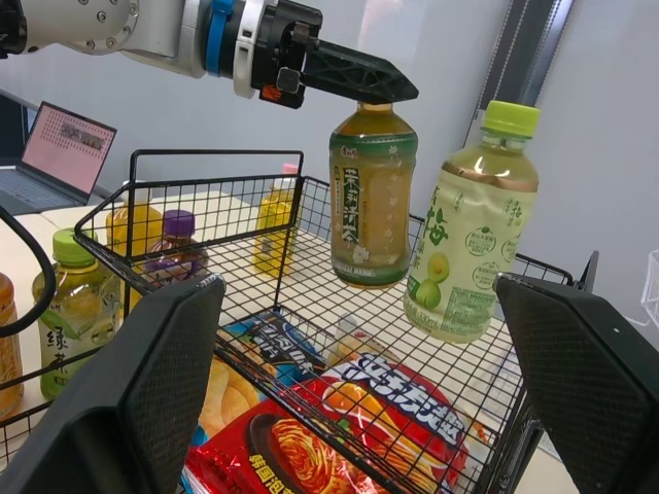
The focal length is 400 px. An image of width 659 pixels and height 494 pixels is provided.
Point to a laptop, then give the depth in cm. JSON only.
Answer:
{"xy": [67, 140], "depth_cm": 108.1}

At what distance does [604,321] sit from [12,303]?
35.8 centimetres

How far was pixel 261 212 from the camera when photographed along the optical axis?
1.869 ft

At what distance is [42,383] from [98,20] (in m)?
0.279

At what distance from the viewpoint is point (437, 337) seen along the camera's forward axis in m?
0.258

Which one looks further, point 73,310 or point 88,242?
point 73,310

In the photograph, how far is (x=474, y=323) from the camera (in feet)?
0.816

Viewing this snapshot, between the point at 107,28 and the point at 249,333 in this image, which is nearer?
the point at 107,28

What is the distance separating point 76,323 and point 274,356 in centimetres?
15.0

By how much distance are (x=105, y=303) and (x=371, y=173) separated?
228 mm

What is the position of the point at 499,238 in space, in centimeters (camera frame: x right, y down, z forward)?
(9.6, -0.7, 22.9)

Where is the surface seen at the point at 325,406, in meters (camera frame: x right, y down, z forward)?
(-0.004, 0.106, 0.272)

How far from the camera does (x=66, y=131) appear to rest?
1.088 metres

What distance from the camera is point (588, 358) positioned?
68mm

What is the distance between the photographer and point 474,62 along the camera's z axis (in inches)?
29.02

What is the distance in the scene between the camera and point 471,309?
24.6 centimetres

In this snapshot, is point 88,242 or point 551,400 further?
point 88,242

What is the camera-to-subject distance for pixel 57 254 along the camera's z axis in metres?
0.288
